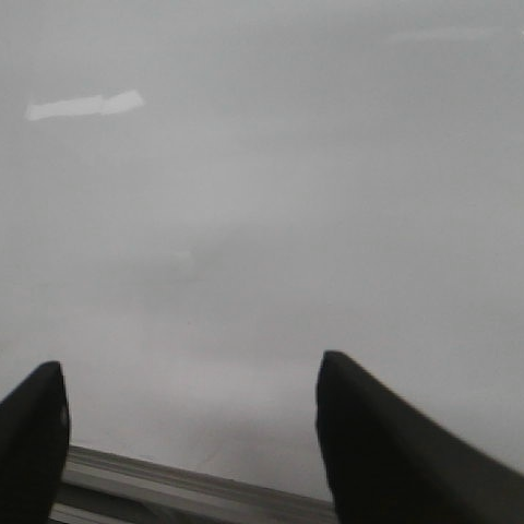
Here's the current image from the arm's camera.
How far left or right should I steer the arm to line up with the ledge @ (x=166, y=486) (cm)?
1 centimeter left

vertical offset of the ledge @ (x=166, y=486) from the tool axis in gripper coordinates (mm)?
109 millimeters down

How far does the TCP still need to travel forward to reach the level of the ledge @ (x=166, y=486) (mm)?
86 millimeters

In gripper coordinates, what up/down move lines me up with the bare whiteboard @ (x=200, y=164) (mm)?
31 millimeters up

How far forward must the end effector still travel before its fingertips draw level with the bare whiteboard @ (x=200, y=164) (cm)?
10 centimeters

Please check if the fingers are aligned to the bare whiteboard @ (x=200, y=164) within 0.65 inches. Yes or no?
no

